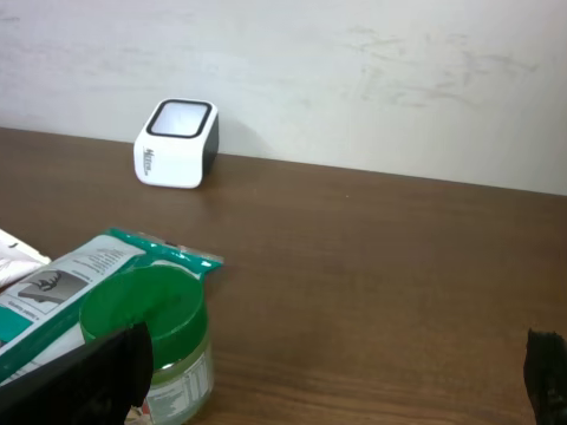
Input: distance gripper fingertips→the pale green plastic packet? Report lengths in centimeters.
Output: 29.2 centimetres.
